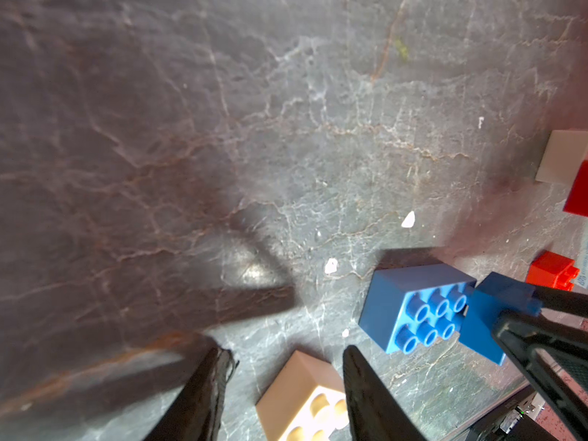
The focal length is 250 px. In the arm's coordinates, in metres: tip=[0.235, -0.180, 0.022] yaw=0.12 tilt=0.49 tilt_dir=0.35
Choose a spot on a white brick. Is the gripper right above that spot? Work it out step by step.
White brick: pixel (300, 396)
Where the gripper would land: (270, 335)
Gap right in the picture ≈ 0.007 m
Gap up in the picture ≈ -0.020 m
Picture right, in the arm's axes = (cos(yaw), sin(yaw)) = (cos(0.12), sin(0.12)) = (0.993, 0.120)
Picture up, in the arm's axes = (-sin(yaw), cos(yaw)) = (-0.120, 0.993)
Move = gap right × picture right + gap up × picture up = 0.007 × (0.993, 0.120) + (-0.020) × (-0.120, 0.993) = (0.009, -0.019) m
New position = tip + move = (0.235, -0.180) + (0.009, -0.019) = (0.244, -0.199) m
Length of the move = √(0.009² + (-0.019)²) = 0.021 m
Lined up (within 0.02 m)? 0.021 ≥ 0.02, so no
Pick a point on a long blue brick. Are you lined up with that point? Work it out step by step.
Long blue brick: pixel (402, 305)
Where the gripper would land: (270, 335)
Gap right in the picture ≈ 0.056 m
Gap up in the picture ≈ 0.008 m
Picture right, in the arm's axes = (cos(yaw), sin(yaw)) = (cos(0.12), sin(0.12)) = (0.993, 0.120)
Picture up, in the arm's axes = (-sin(yaw), cos(yaw)) = (-0.120, 0.993)
Move = gap right × picture right + gap up × picture up = 0.056 × (0.993, 0.120) + 0.008 × (-0.120, 0.993) = (0.055, 0.015) m
New position = tip + move = (0.235, -0.180) + (0.055, 0.015) = (0.290, -0.165) m
Length of the move = √(0.055² + 0.015²) = 0.057 m
Lined up (within 0.02 m)? 0.057 ≥ 0.02, so no
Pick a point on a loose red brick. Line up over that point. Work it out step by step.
Loose red brick: pixel (549, 269)
Where the gripper would land: (270, 335)
Gap right in the picture ≈ 0.267 m
Gap up in the picture ≈ -0.037 m (as if seen from straight overhead; perspective puts the point's pixel above the landing spot)
Picture right, in the arm's axes = (cos(yaw), sin(yaw)) = (cos(0.12), sin(0.12)) = (0.993, 0.120)
Picture up, in the arm's axes = (-sin(yaw), cos(yaw)) = (-0.120, 0.993)
Move = gap right × picture right + gap up × picture up = 0.267 × (0.993, 0.120) + (-0.037) × (-0.120, 0.993) = (0.270, -0.005) m
New position = tip + move = (0.235, -0.180) + (0.270, -0.005) = (0.505, -0.185) m
Length of the move = √(0.270² + (-0.005)²) = 0.270 m
Already lined up (within 0.02 m)? 0.270 ≥ 0.02, so no
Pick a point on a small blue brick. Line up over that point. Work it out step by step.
Small blue brick: pixel (486, 321)
Where the gripper would land: (270, 335)
Gap right in the picture ≈ 0.105 m
Gap up in the picture ≈ -0.009 m (as if seen from straight overhead; perspective puts the point's pixel above the landing spot)
Picture right, in the arm's axes = (cos(yaw), sin(yaw)) = (cos(0.12), sin(0.12)) = (0.993, 0.120)
Picture up, in the arm's axes = (-sin(yaw), cos(yaw)) = (-0.120, 0.993)
Move = gap right × picture right + gap up × picture up = 0.105 × (0.993, 0.120) + (-0.009) × (-0.120, 0.993) = (0.105, 0.004) m
New position = tip + move = (0.235, -0.180) + (0.105, 0.004) = (0.340, -0.176) m
Length of the move = √(0.105² + 0.004²) = 0.105 m
Already lined up (within 0.02 m)? 0.105 ≥ 0.02, so no
